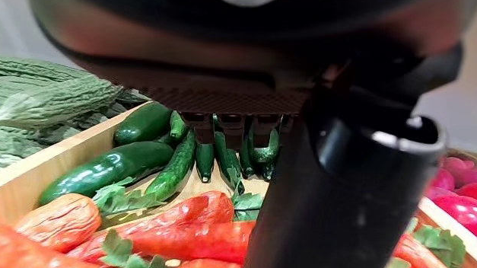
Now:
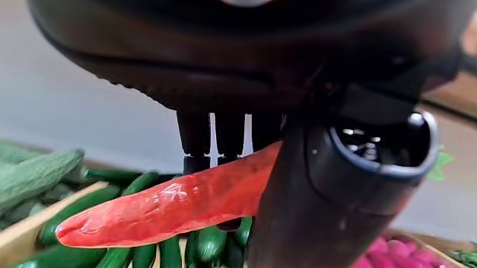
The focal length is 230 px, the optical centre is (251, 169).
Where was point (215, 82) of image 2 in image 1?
on the gripper
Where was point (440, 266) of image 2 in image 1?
out of view
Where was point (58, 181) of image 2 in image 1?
[119, 95]
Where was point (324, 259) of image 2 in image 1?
on the gripper
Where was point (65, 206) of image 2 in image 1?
[130, 115]
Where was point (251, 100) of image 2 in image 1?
on the gripper
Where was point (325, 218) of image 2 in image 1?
on the gripper
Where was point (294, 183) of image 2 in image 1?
on the gripper
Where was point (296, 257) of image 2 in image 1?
on the gripper
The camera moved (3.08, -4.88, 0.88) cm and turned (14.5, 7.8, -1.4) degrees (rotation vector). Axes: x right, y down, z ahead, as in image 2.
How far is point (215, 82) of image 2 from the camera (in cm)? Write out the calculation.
Match in image 1: it moves with the camera, so can't triangulate
Estimated depth ≈ 6.1 cm
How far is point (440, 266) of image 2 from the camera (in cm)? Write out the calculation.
Match in image 1: out of view, so can't triangulate
Estimated depth ≈ 45.1 cm
